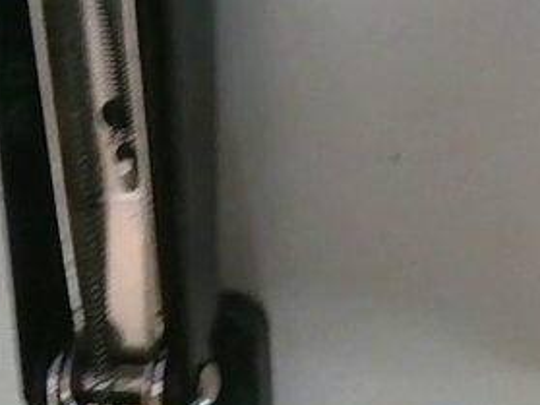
Q1. Check whether the distance from the camera to the surface at (64, 198) is below 50 mm. True or false?
A1. False

Q2. Estimate, in the real 3D scene, the distance from the black stapler near (120, 200) to the surface at (289, 309). A rough figure will do. Reply in plain English.
A2. Measured point to point, the black stapler near (120, 200) and the surface at (289, 309) are 37 mm apart.

Q3. 200 mm: is the black stapler near (120, 200) farther than that from the camera? True or false?
A3. False

Q4. what's the real distance the surface at (105, 4) to the surface at (471, 250)
A rough figure will do. Reply in plain English.
A4. The Euclidean distance from the surface at (105, 4) to the surface at (471, 250) measures 61 mm.

Q5. between the surface at (105, 4) and the surface at (289, 309) which is further from camera
Reply in plain English.
A5. Checking the surface at (105, 4) against the surface at (289, 309), the farther from the camera turns out to be the surface at (289, 309).

Q6. please estimate depth for the surface at (180, 121)
A rough figure will do. Reply in plain English.
A6. Measured from the camera, the surface at (180, 121) is 96 mm away.

Q7. is the camera less than 46 mm away from the surface at (122, 210)
True or false?
A7. False

Q8. Where along the depth axis is the surface at (281, 117), counting from the camera? A rough figure will do. Reply in plain English.
A8. From where the picture was taken, the surface at (281, 117) is about 115 mm away.

